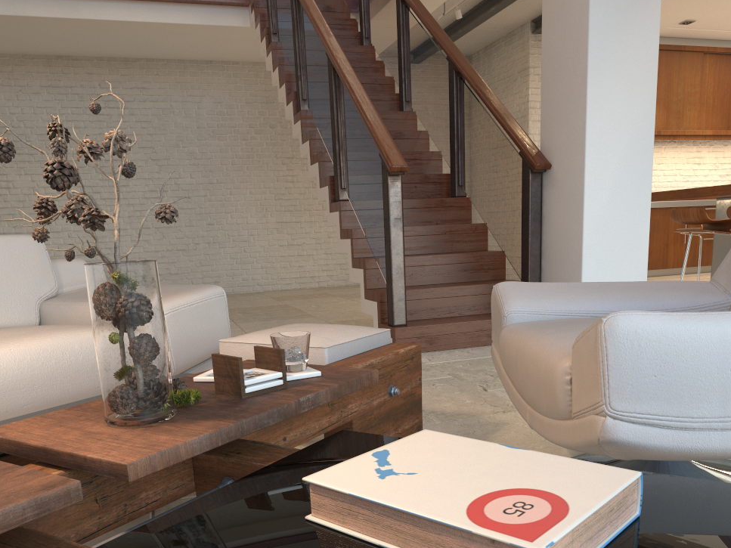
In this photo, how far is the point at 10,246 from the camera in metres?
2.70

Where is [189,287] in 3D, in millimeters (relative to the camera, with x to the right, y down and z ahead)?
(-695, 57, 2642)

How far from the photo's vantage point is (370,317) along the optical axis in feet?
18.4

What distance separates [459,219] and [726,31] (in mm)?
5464

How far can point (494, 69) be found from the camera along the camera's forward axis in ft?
30.2

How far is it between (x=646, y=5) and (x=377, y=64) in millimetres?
3156

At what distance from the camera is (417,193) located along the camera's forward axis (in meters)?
5.13

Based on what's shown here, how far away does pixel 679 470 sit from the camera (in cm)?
159

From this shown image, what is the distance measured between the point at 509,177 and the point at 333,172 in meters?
1.42

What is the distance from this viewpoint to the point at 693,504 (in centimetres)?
78

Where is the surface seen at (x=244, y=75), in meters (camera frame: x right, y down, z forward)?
(-1.52, -2.44, 8.91)

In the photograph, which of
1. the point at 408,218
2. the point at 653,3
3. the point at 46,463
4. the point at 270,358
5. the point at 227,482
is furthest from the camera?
the point at 408,218

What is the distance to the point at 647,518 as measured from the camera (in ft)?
2.45

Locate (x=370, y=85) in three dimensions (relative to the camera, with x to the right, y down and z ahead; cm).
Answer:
(5, -165, 629)

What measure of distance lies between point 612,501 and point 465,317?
3.42 meters

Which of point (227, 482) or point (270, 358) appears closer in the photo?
point (227, 482)

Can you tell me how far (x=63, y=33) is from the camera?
746 cm

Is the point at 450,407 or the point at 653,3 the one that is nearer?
the point at 450,407

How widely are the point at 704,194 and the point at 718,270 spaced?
3486 mm

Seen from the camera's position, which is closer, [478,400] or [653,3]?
[478,400]

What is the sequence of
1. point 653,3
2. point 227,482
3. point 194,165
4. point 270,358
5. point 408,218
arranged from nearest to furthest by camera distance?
point 227,482, point 270,358, point 653,3, point 408,218, point 194,165

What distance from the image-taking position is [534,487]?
2.36 ft

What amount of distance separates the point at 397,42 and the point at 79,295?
4.16 metres
